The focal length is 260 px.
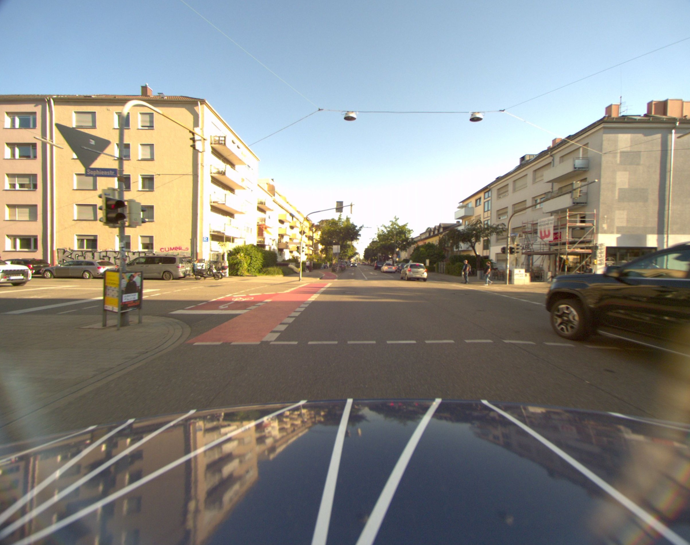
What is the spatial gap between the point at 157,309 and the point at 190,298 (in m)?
2.26

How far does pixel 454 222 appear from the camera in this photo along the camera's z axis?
57.6 meters

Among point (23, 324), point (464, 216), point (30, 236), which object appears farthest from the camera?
point (464, 216)

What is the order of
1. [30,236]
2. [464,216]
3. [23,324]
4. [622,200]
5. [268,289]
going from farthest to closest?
[464,216] → [30,236] → [622,200] → [268,289] → [23,324]

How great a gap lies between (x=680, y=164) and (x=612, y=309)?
27.0 m

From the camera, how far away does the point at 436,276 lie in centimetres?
2821

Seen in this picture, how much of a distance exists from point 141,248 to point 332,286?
1946cm

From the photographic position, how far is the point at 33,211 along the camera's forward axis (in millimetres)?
24288

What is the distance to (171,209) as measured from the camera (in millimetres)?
23781

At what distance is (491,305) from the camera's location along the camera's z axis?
368 inches

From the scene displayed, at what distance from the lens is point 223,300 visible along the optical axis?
35.2 ft

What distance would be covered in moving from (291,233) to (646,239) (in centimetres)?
4673

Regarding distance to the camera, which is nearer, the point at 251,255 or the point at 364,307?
the point at 364,307

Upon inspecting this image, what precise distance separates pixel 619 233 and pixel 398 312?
22929mm

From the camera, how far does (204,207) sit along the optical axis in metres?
23.8

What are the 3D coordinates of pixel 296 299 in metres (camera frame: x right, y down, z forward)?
(-2.00, 1.12, 10.79)

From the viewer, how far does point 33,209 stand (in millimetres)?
24289

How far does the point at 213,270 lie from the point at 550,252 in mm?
27137

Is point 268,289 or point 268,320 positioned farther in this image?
point 268,289

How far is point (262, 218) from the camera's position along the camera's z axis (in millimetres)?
37347

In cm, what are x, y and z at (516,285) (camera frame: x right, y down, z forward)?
(1266, 96, 1910)

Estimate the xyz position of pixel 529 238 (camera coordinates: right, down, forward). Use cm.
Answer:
(1721, -314, 2395)

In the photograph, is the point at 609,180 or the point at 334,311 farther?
the point at 609,180
